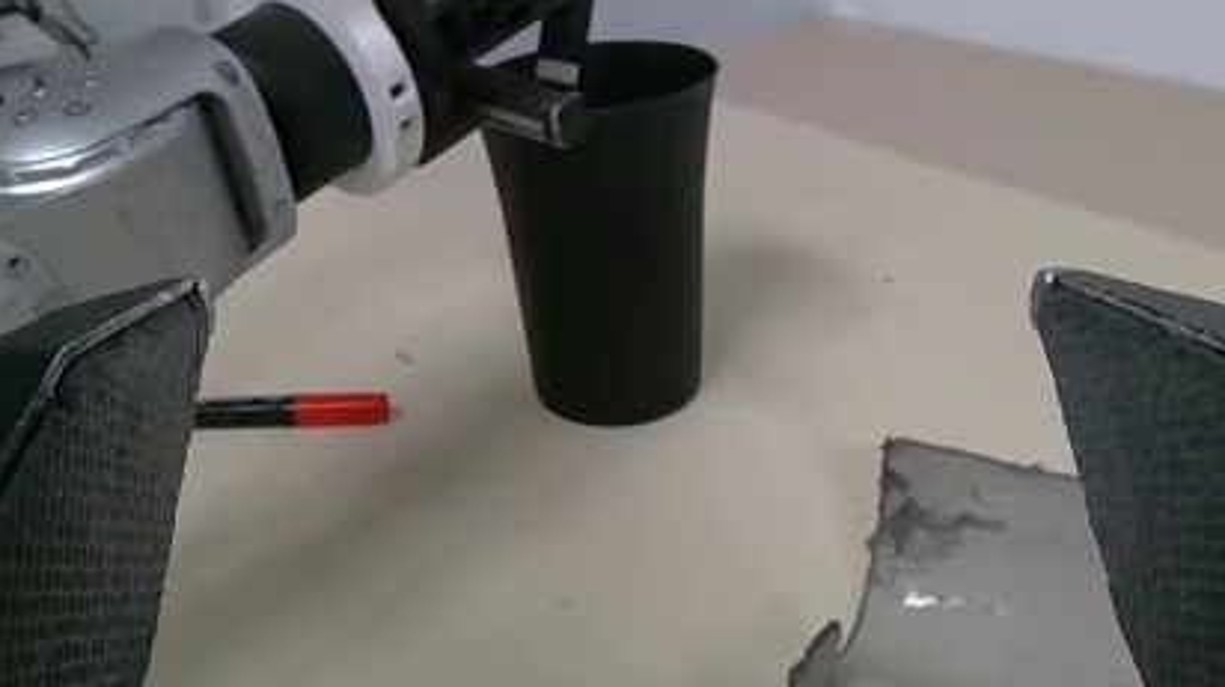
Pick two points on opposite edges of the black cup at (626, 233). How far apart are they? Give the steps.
Actual span ≈ 6.6 cm
Edge pixels: (508, 227), (704, 237)
Span in pixels = √((704 - 508)² + (237 - 227)²) = 196 px
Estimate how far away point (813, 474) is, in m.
0.354
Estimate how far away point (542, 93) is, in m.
0.304
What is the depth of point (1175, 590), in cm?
8.0
